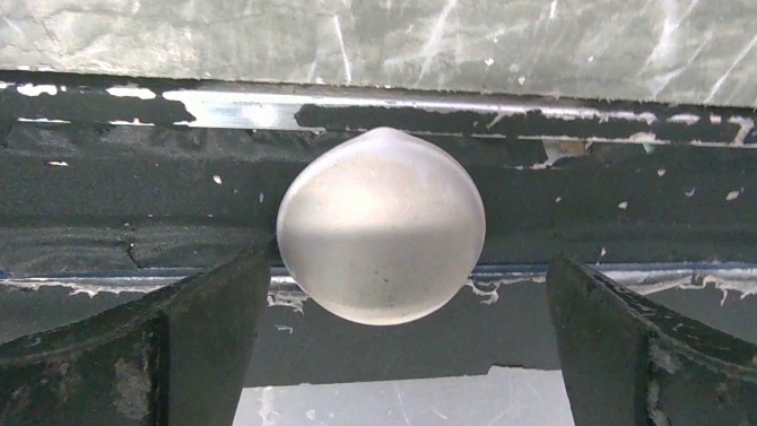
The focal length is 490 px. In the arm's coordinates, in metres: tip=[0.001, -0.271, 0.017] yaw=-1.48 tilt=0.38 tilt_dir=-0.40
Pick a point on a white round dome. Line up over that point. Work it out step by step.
White round dome: pixel (381, 220)
Where the gripper would land: (404, 259)
Error right in the image: about -0.007 m
Error up in the image: about 0.019 m
Image right, in the arm's axes = (cos(yaw), sin(yaw)) = (cos(-1.48), sin(-1.48)) = (0.091, -0.996)
Image up, in the arm's axes = (-sin(yaw), cos(yaw)) = (0.996, 0.091)
Move = error right * image right + error up * image up = -0.007 * (0.091, -0.996) + 0.019 * (0.996, 0.091) = (0.018, 0.009) m
Goal = tip + move = (0.001, -0.271) + (0.018, 0.009) = (0.019, -0.262) m
Distance to move = sqrt(0.018^2 + 0.009^2) = 0.02012 m
Lined up before moving (within 0.02 m)? 0.02012 >= 0.02, so no
